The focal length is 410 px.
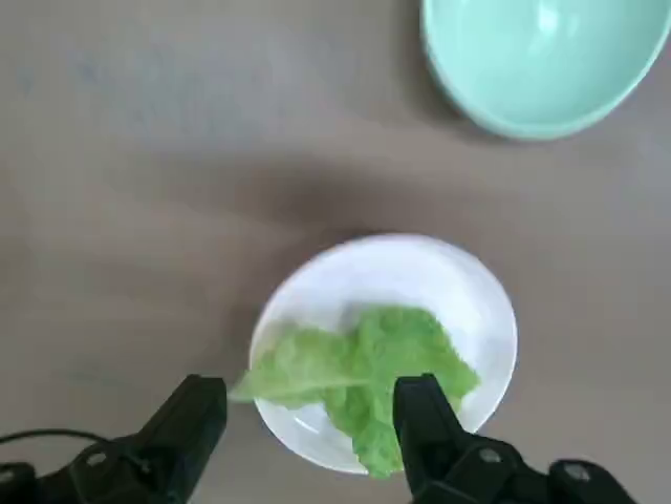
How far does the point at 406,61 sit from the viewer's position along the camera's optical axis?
234mm

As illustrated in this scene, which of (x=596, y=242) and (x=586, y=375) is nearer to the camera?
(x=596, y=242)

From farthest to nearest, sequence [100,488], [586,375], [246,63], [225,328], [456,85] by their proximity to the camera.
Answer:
[586,375]
[225,328]
[246,63]
[456,85]
[100,488]

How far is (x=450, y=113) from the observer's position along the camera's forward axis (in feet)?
0.807

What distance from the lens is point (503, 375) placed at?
28.4cm

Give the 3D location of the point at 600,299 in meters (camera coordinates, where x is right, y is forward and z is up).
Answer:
(0.193, 0.297, -0.032)

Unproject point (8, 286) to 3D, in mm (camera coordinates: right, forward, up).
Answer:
(-204, 249, -18)

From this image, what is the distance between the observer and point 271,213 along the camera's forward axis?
0.829ft

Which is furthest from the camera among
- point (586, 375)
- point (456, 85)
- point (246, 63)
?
point (586, 375)

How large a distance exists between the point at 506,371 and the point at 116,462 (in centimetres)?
25.7

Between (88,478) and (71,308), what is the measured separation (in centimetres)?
20.9

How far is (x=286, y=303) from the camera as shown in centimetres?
25.5

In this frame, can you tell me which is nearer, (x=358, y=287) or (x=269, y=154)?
(x=269, y=154)

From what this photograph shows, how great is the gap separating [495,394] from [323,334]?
0.131 metres

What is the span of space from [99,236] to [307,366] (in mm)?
152

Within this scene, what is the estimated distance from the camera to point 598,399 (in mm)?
326

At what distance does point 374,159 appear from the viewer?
24.9 cm

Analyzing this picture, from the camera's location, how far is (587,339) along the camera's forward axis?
0.307 metres

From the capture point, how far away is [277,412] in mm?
279

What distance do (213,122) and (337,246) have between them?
0.344ft

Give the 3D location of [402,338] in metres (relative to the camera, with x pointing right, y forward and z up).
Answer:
(0.043, 0.277, -0.056)

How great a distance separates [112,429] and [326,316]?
176mm

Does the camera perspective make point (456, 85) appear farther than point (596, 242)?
No
